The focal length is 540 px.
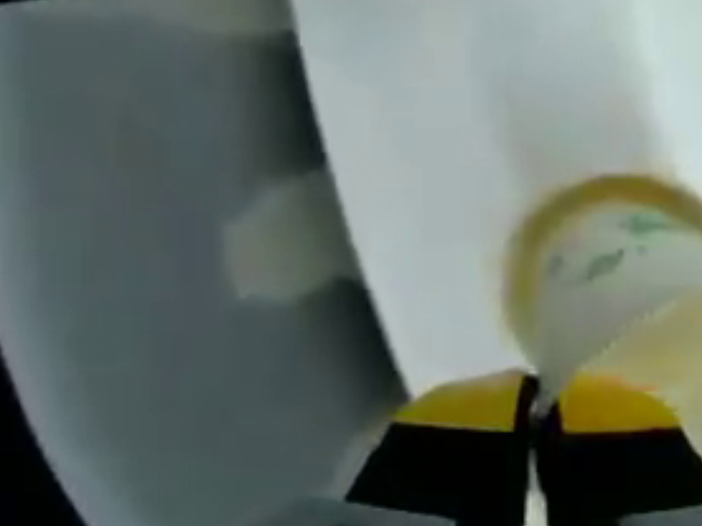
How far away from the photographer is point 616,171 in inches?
8.41

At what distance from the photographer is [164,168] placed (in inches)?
10.13

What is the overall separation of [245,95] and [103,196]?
0.10 meters

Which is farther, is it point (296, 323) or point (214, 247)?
point (296, 323)

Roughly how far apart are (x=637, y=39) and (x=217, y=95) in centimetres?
21.2

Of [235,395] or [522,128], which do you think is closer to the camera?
[522,128]

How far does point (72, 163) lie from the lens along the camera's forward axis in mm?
227

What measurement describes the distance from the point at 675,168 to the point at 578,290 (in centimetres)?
13.6

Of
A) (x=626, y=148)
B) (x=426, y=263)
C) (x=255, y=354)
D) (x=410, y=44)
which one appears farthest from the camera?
(x=255, y=354)

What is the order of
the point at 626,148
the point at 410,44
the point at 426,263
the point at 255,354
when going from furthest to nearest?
the point at 255,354 > the point at 426,263 > the point at 410,44 > the point at 626,148

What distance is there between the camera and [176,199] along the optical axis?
26.4 centimetres

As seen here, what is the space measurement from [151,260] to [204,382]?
0.217ft

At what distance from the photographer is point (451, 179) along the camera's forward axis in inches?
9.75

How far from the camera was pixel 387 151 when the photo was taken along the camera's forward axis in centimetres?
25.8

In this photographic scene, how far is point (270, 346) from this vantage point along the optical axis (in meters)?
0.30

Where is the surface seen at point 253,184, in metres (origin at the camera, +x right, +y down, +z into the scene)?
(-0.054, -0.040, 0.291)

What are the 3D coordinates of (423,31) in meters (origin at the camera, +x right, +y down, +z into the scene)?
(0.031, -0.108, 0.236)

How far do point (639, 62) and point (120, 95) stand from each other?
0.801 ft

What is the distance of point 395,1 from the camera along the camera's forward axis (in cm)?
23.9

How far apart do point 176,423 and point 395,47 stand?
0.715 ft

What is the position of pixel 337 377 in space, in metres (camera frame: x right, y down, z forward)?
(-0.011, 0.068, 0.321)

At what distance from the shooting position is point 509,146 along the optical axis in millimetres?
232

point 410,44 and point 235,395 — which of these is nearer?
point 410,44
